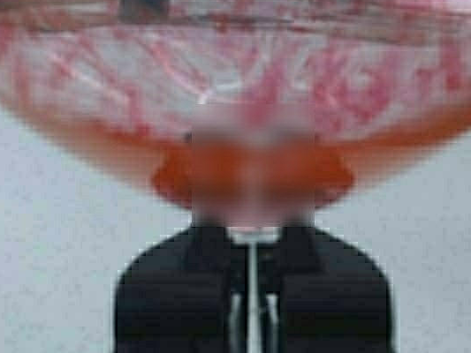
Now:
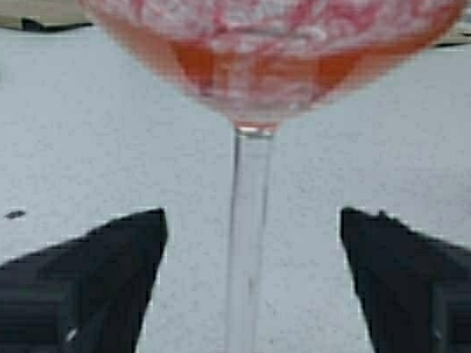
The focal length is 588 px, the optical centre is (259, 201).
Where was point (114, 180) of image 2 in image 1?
[98, 245]
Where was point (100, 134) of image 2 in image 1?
[84, 182]
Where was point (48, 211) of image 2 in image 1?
[21, 287]
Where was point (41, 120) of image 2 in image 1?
[20, 161]
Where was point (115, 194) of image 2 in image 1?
[99, 265]
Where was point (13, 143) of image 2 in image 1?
out of view
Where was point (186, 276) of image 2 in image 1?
out of view
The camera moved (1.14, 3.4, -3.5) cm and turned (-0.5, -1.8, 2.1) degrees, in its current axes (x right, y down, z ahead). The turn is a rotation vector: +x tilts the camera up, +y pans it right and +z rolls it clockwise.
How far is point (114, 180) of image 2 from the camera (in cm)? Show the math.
Match in image 1: (98, 245)
Lens distortion: small
Without the rotation = (98, 245) rotated by (0.5, 1.8, -2.1) degrees = (119, 245)
Shift in y = 245 - 180 = 65 px
Pixels from centre = 245 - 201 = 44 px
Depth = (focal length · move down - pixels from centre · move ahead) / shift = (588 · 3.4 - 44 · (-3.5)) / 65 = (1999.2 - (-154)) / 65 = 2153.2 / 65 = 33.1 cm
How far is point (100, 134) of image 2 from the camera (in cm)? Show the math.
Match in image 1: (84, 182)
Lens distortion: small
Without the rotation = (84, 182) rotated by (0.5, 1.8, -2.1) degrees = (103, 183)
Shift in y = 183 - 134 = 49 px
Pixels from centre = 183 - 201 = -18 px
Depth = (focal length · move down - pixels from centre · move ahead) / shift = (588 · 3.4 - (-18) · (-3.5)) / 49 = (1999.2 - 63) / 49 = 1936.2 / 49 = 39.5 cm
